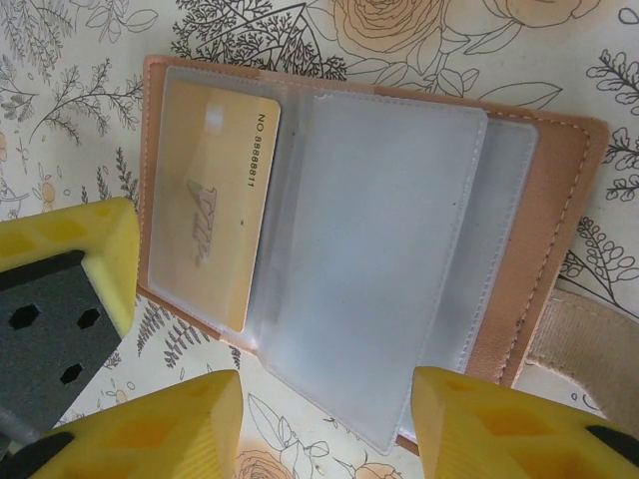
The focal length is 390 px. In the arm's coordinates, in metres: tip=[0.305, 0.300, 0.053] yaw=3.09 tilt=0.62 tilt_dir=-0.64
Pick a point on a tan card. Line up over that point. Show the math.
Tan card: pixel (218, 132)
Going straight down, the gripper lands at: (377, 345)
Offset right in the image ≈ -0.059 m
Offset up in the image ≈ 0.069 m
Image right, in the arm's axes = (cos(yaw), sin(yaw)) = (cos(3.09), sin(3.09)) = (-0.999, 0.052)
Image up, in the arm's axes = (-sin(yaw), cos(yaw)) = (-0.052, -0.999)
Move = offset right × image right + offset up × image up = -0.059 × (-0.999, 0.052) + 0.069 × (-0.052, -0.999) = (0.055, -0.072) m
Target = tip + move = (0.305, 0.300) + (0.055, -0.072) = (0.360, 0.228) m
Distance to move = √(0.055² + (-0.072)²) = 0.091 m
Lined up before the move (within 0.02 m)? 0.091 ≥ 0.02, so no
